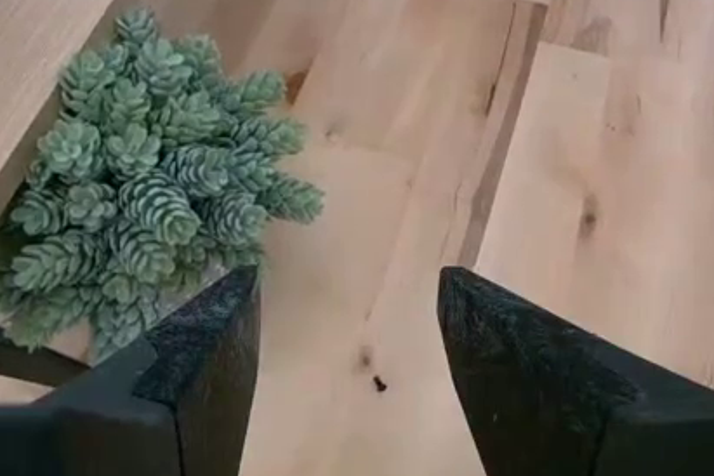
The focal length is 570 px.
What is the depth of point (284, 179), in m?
0.231
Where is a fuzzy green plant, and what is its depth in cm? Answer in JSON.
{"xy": [153, 191], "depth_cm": 19.1}
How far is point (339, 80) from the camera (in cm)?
35.7
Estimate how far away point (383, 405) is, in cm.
27.4
